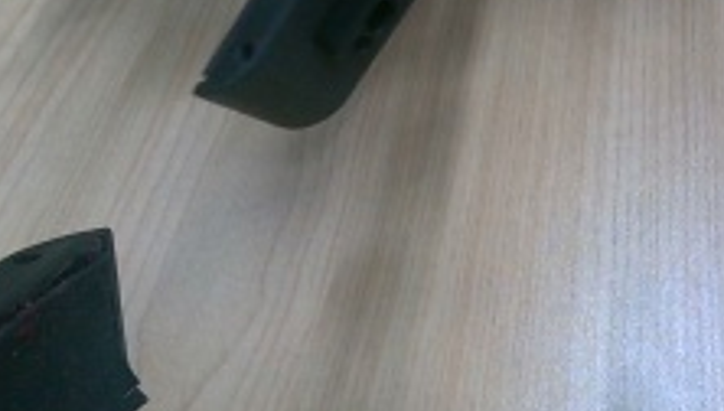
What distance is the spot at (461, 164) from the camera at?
15.6 cm
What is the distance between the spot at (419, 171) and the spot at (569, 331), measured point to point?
4.8 cm
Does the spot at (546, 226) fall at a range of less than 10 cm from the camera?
No
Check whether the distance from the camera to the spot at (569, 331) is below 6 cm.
No
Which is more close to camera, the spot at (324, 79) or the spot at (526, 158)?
The spot at (324, 79)
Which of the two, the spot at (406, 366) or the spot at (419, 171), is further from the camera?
The spot at (419, 171)
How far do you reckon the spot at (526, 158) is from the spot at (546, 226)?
1.8 cm
